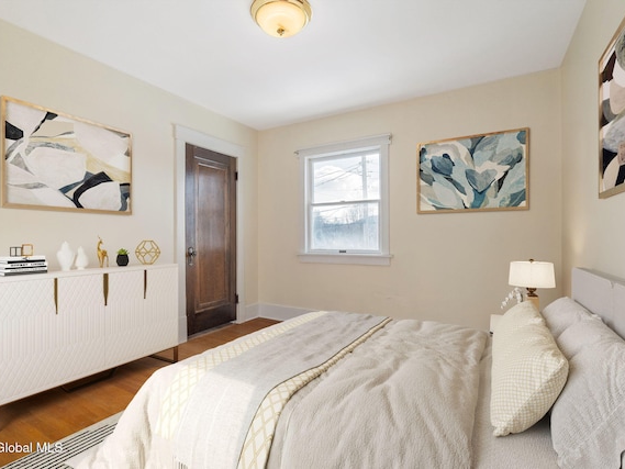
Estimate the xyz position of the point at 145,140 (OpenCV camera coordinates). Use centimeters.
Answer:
(-172, -97, 334)

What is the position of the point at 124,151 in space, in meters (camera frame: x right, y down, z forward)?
(-1.81, -0.80, 3.13)

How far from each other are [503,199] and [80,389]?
4148mm

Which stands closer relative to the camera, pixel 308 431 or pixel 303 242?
pixel 308 431

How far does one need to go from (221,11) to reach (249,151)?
251 cm

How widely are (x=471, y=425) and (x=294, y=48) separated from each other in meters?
2.83

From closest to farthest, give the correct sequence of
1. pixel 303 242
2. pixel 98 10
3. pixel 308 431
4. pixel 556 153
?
pixel 308 431, pixel 98 10, pixel 556 153, pixel 303 242

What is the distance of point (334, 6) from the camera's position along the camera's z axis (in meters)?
2.27

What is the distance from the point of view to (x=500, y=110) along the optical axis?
3418 millimetres

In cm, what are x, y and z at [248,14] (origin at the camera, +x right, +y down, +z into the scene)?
(-46, -156, 234)

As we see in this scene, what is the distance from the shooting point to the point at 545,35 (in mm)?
2671

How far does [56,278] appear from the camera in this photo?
7.39 ft

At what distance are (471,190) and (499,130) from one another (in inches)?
25.4

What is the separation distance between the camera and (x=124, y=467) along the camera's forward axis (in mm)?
1400

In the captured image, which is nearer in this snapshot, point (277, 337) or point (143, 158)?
point (277, 337)

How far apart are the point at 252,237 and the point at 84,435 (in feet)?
10.3

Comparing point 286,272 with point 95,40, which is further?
point 286,272

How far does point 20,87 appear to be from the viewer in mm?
2429

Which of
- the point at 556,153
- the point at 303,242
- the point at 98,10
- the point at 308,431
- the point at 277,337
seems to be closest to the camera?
the point at 308,431

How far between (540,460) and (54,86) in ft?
12.2

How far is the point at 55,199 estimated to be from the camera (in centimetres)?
263

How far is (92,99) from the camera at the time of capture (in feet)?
9.48

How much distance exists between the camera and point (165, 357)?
323cm
